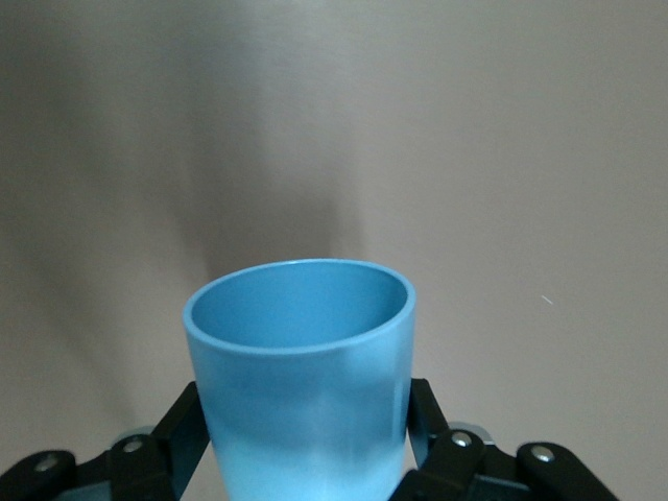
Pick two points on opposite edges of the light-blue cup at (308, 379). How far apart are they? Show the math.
Real size ≈ 6.9 cm
Opposite edges: (196, 379), (409, 379)
Size in pixels = 409 - 196 = 213 px
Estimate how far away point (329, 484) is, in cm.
12.3
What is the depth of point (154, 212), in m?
0.224
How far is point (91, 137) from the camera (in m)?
0.217
